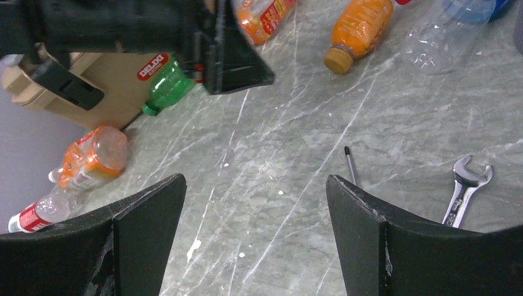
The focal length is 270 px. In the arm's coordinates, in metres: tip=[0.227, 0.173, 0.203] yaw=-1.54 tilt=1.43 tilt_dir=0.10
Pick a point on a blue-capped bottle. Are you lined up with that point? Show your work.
Blue-capped bottle: pixel (445, 31)
Going straight down, the gripper lands at: (343, 244)
Error right in the image ≈ 0.164 m
Error up in the image ≈ 0.216 m
Image right, in the arm's axes = (cos(yaw), sin(yaw)) = (cos(-1.54), sin(-1.54)) = (0.031, -1.000)
Image up, in the arm's axes = (-sin(yaw), cos(yaw)) = (1.000, 0.031)
Move = error right × image right + error up × image up = 0.164 × (0.031, -1.000) + 0.216 × (1.000, 0.031) = (0.221, -0.157) m
Target = tip + move = (0.227, 0.173) + (0.221, -0.157) = (0.448, 0.016) m
Distance to move = √(0.221² + (-0.157)²) = 0.271 m
Lined up (within 0.02 m)? 0.271 ≥ 0.02, so no
